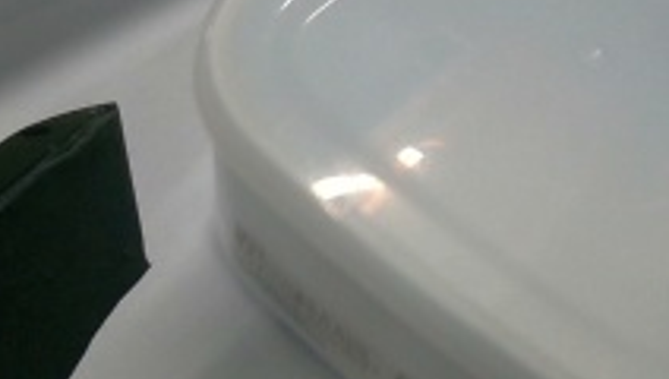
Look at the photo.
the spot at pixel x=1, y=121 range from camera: 0.172m.
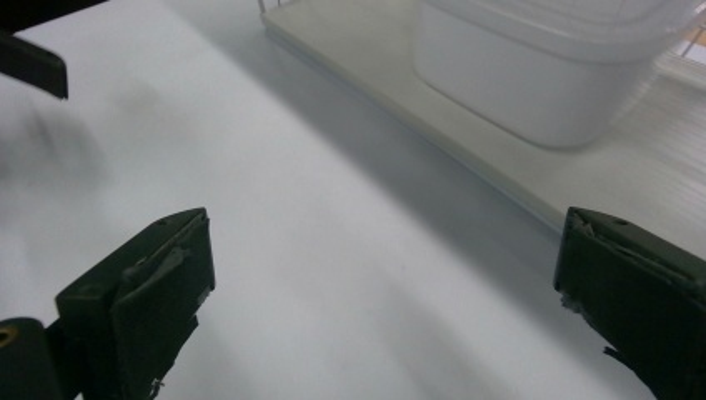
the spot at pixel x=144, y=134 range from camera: 0.243m.
